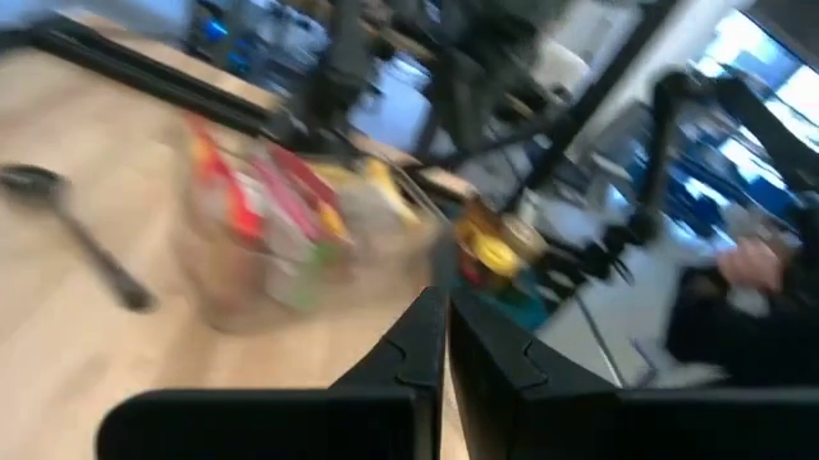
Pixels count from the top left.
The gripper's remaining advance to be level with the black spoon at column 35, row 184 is 0.254 metres.
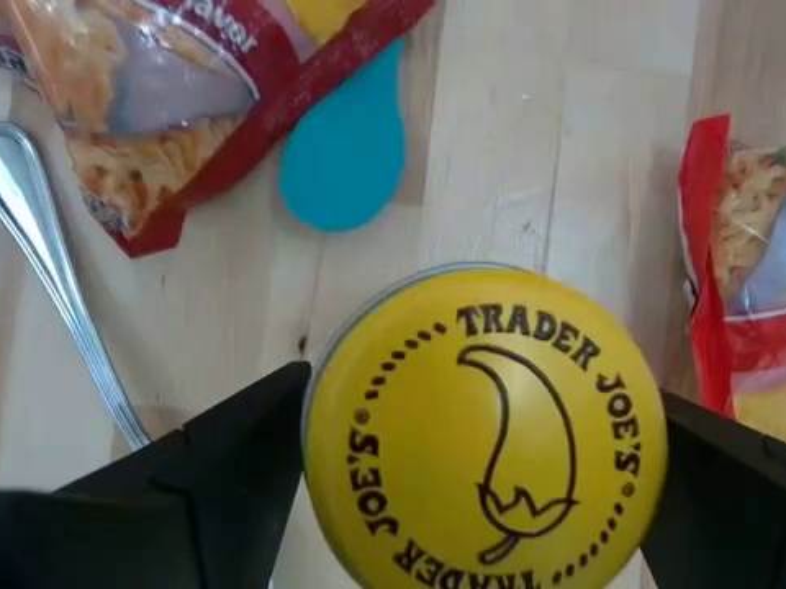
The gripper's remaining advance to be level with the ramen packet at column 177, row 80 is 0.044 metres.
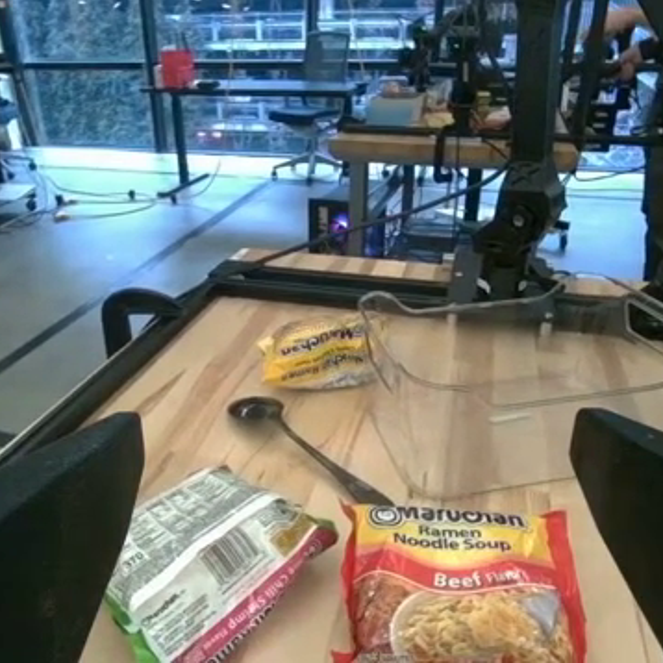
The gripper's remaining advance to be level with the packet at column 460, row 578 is 0.171 metres.
